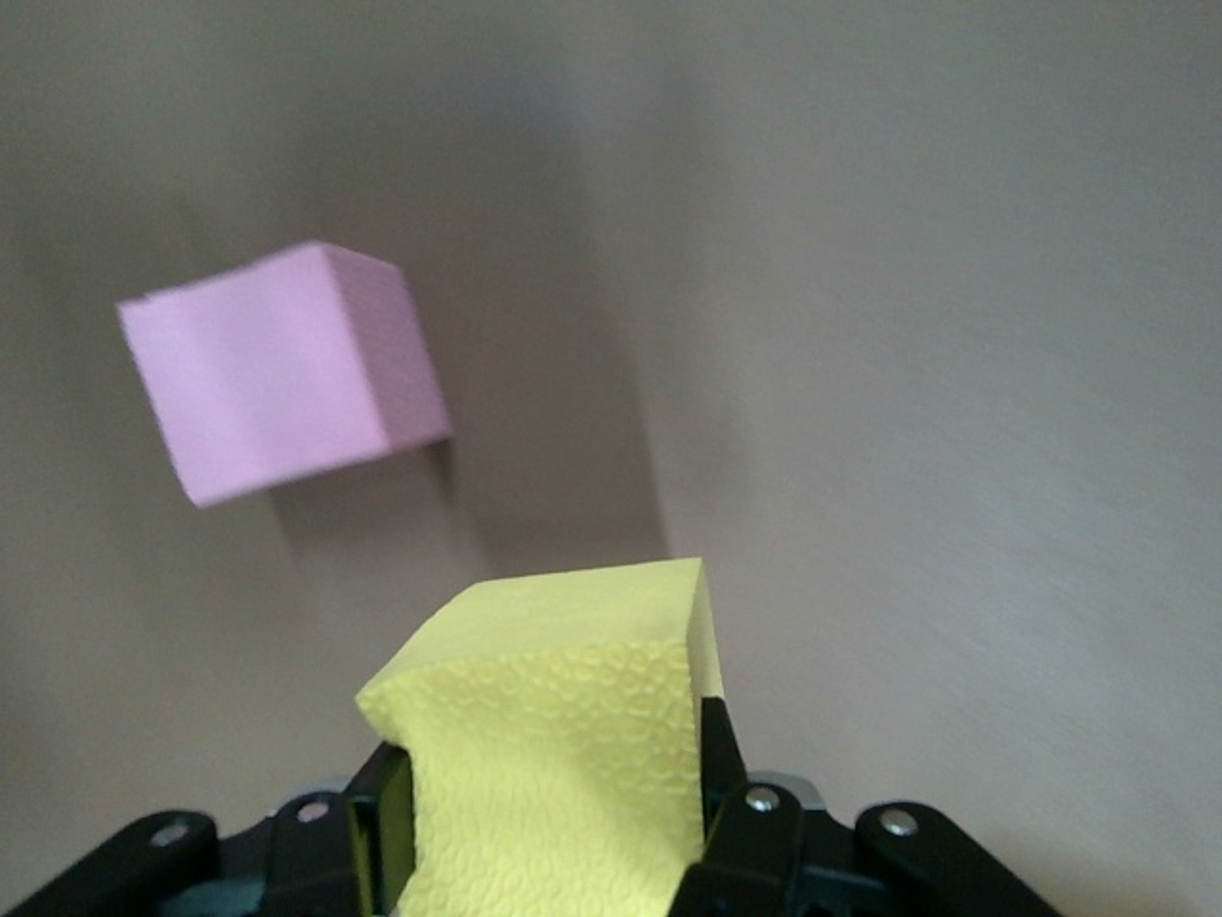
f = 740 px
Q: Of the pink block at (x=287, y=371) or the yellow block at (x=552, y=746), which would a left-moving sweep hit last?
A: the pink block
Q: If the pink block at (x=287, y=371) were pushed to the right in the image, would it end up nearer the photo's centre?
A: yes
